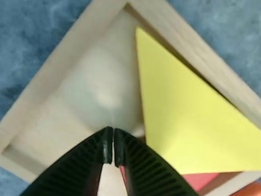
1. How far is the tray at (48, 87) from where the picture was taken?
~10.5 centimetres.
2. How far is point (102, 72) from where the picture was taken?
~10.3 centimetres.
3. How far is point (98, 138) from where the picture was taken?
~11.0 centimetres.
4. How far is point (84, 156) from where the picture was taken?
~9.8 centimetres.
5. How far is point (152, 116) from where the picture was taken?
~10.8 centimetres.
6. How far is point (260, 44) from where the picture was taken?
~9.7 centimetres.
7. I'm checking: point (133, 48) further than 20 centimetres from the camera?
No.
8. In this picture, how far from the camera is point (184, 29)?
~8.9 centimetres.
